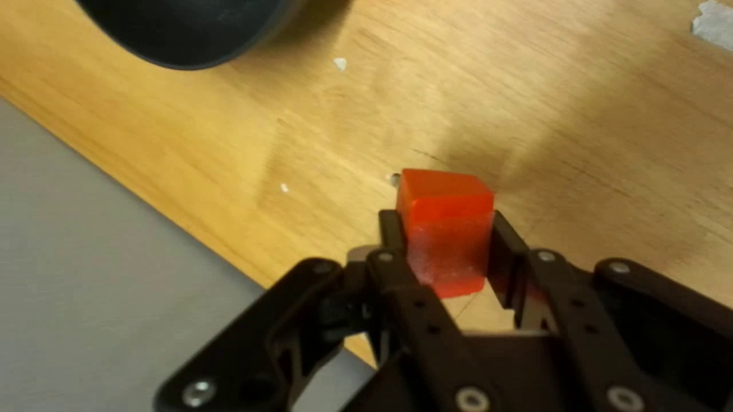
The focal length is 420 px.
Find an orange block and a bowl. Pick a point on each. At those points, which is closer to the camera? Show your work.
Orange block: pixel (445, 197), depth ≈ 14.8 cm
Bowl: pixel (197, 34), depth ≈ 23.6 cm
Depths: 14.8 < 23.6
Closer: orange block
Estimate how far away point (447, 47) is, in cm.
21.2
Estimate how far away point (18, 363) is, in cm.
24.6
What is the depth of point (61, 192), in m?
0.340
